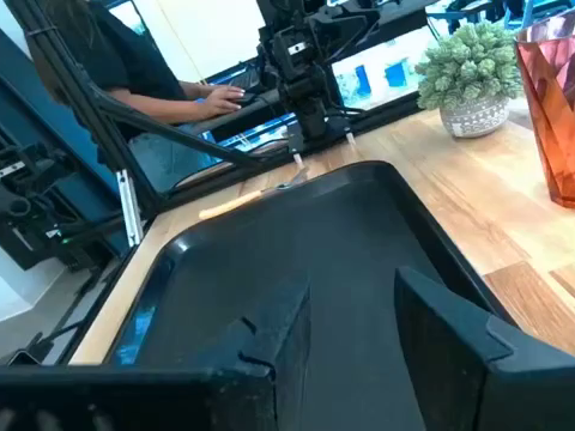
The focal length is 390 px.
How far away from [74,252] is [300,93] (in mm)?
581

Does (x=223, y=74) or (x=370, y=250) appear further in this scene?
(x=223, y=74)

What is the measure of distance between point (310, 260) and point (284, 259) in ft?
0.129

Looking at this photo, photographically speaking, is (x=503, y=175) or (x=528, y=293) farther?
(x=503, y=175)

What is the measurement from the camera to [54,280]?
315.5cm

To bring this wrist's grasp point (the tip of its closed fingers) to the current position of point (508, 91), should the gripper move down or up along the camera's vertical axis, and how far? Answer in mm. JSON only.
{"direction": "up", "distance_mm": 178}

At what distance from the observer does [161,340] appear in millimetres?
429

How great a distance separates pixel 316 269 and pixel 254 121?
770 millimetres

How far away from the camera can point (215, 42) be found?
10.242ft

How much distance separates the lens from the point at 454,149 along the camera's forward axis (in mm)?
533

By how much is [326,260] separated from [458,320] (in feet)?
1.177

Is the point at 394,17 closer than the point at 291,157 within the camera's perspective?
No

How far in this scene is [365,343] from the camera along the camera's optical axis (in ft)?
1.010

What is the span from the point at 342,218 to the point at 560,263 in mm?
251

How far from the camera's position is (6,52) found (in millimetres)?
2769

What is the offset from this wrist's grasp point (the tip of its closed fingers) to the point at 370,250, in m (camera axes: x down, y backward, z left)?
(0.019, -0.302, -0.069)

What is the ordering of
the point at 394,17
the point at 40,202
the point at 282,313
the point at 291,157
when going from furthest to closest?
the point at 394,17 > the point at 40,202 > the point at 291,157 > the point at 282,313

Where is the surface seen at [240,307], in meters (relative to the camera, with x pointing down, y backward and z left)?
(0.097, -0.420, 0.049)

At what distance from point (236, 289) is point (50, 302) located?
294.0 centimetres

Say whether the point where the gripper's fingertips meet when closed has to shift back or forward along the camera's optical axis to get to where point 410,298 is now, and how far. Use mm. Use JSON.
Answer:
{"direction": "back", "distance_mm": 19}

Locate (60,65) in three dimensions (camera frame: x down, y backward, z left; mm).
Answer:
(-254, -688, 382)

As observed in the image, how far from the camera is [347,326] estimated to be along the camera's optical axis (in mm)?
331

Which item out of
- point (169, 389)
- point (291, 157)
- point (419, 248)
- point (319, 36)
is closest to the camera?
point (169, 389)

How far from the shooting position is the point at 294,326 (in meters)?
0.071

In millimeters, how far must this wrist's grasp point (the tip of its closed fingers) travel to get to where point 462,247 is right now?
290

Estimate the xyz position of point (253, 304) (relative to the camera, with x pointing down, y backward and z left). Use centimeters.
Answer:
(9.4, -41.4, 3.5)

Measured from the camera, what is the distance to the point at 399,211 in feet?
1.474
